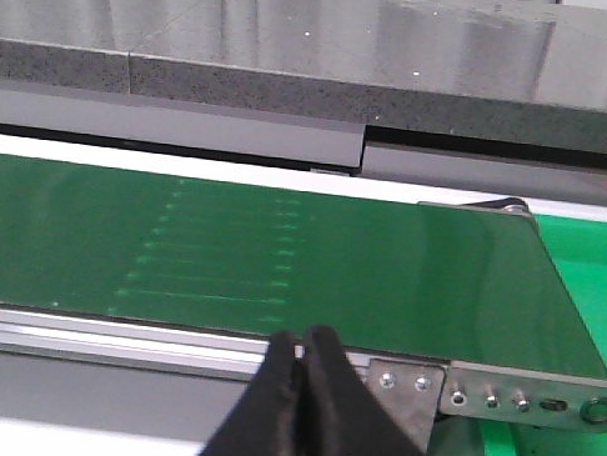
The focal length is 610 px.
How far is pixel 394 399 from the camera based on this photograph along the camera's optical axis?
287 millimetres

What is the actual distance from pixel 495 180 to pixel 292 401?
0.553m

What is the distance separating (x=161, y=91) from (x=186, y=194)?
21.1 centimetres

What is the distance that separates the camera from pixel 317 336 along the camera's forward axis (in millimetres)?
110

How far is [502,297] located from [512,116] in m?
0.275

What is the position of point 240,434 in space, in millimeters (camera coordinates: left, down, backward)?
(8, 26, -79)

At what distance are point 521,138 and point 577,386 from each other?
33.2cm

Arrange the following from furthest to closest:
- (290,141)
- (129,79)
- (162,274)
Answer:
(290,141), (129,79), (162,274)

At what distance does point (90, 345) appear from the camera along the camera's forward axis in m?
0.288

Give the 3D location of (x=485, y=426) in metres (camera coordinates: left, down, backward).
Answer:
(-0.088, 0.096, -0.303)

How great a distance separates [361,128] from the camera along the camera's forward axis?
584 millimetres

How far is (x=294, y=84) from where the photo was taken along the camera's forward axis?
1.813 ft

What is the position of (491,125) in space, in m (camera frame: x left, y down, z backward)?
(-0.170, -0.093, -0.557)

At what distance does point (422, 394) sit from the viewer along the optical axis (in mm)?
285

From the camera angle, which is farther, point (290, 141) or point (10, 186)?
point (290, 141)

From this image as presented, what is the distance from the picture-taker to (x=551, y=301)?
32.7 centimetres

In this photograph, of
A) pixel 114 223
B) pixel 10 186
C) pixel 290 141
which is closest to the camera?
pixel 114 223

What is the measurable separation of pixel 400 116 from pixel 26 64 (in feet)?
1.135

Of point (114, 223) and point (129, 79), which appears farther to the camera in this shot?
point (129, 79)

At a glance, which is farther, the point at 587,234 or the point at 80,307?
the point at 587,234

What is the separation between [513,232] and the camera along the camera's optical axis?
1.272 ft

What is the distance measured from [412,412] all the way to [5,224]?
0.238 meters

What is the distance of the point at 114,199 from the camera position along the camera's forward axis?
37.5cm
